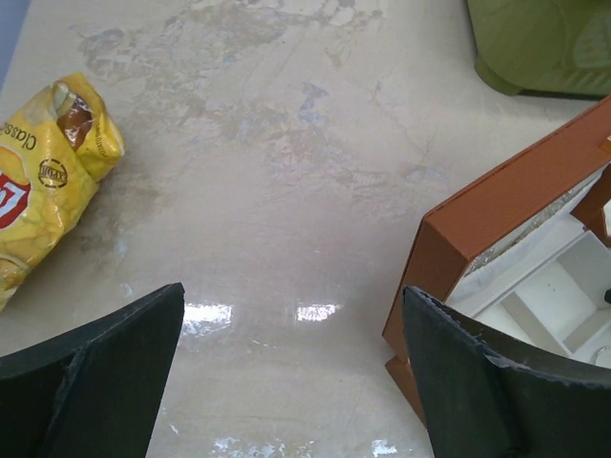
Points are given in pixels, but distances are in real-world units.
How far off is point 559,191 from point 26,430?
200 mm

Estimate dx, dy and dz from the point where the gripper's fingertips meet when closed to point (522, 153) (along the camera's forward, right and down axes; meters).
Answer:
(0.032, 0.111, -0.063)

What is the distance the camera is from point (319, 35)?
48.4 centimetres

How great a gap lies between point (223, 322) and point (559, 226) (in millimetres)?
330

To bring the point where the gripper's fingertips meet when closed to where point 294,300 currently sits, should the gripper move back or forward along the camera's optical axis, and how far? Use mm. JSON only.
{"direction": "forward", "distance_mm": 212}

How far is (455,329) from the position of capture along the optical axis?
0.096 m

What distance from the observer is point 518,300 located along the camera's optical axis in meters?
0.352

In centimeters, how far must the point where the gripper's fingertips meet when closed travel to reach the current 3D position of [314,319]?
21.6

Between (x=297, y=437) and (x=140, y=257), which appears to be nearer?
(x=297, y=437)

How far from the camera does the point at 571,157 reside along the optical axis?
6.99 inches

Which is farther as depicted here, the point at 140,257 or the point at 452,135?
the point at 452,135

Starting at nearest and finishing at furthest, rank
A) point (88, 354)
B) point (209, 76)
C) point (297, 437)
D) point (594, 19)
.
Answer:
point (88, 354)
point (297, 437)
point (594, 19)
point (209, 76)

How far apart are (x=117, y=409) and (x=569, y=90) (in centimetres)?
56.8

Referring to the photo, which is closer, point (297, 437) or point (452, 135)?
point (297, 437)

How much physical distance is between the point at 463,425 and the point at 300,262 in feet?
0.949

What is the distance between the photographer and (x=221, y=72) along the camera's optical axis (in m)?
0.448

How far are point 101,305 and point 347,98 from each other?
1.144 ft

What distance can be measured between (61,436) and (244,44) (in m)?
0.483

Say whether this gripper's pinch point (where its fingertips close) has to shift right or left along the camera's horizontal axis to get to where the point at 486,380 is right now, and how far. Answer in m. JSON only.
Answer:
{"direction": "right", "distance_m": 0.045}

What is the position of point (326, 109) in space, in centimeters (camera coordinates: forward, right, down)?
(44.3, 1.8, -14.7)

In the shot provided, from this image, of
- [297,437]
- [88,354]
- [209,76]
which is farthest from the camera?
[209,76]

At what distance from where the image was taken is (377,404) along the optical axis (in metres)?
0.335

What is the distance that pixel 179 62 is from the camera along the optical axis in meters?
0.447

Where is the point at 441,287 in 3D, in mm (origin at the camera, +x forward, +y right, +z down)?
(181, 63, 27)

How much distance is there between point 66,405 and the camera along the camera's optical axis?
7.6 centimetres

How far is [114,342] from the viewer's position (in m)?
0.094

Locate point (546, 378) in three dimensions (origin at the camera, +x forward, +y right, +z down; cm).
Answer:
(6.1, 3.9, 2.4)
